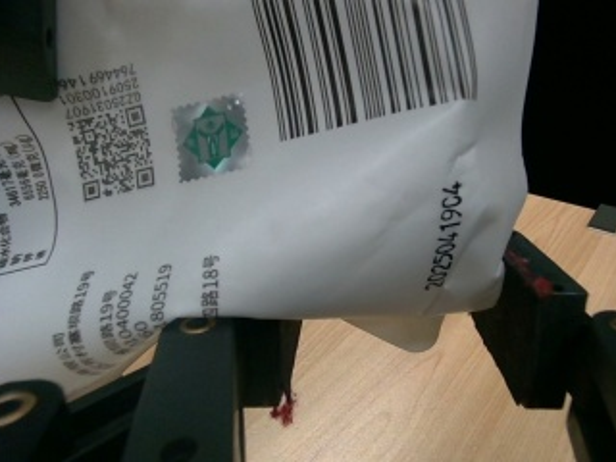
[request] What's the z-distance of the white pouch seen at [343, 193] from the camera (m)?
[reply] 0.065 metres.
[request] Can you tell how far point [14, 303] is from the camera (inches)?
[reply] 3.7 inches.
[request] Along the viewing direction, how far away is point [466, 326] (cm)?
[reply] 24.1 centimetres.
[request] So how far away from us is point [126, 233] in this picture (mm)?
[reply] 79 millimetres.
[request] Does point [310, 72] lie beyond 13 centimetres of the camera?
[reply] No.
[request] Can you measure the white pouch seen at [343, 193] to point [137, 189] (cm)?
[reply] 3.9 centimetres.
